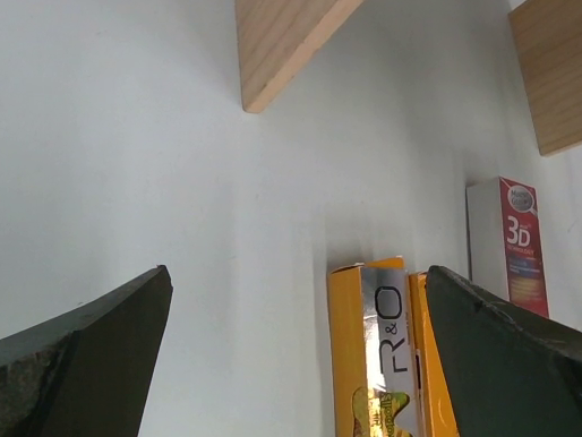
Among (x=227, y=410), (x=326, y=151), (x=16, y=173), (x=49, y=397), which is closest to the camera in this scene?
(x=49, y=397)

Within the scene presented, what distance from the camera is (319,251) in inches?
13.87

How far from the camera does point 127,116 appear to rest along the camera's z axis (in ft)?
1.006

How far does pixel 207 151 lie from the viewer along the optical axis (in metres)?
0.328

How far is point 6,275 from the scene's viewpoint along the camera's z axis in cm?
25.3

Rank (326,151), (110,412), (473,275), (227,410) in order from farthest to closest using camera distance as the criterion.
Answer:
(473,275) > (326,151) > (227,410) > (110,412)

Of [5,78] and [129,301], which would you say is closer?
[129,301]

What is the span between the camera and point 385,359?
0.308 metres

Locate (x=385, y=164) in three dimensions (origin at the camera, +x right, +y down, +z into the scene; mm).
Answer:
(87, -50, 407)

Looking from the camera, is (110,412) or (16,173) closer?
(110,412)

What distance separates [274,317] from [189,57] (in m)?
0.206

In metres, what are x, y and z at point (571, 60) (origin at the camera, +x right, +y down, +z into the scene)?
(0.322, -0.182, 0.499)

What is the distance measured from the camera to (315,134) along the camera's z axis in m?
0.378

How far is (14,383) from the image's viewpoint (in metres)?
0.071

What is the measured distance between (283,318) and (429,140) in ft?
0.790

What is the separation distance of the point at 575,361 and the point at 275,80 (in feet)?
0.902

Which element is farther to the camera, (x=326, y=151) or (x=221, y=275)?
(x=326, y=151)

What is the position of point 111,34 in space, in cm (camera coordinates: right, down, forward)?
(-12.7, -13.0, 31.5)

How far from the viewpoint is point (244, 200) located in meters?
0.332

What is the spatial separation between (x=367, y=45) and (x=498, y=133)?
190 millimetres

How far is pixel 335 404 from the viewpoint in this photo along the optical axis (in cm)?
32.6

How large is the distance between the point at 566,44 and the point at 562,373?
0.561 metres

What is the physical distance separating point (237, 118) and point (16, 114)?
0.147m
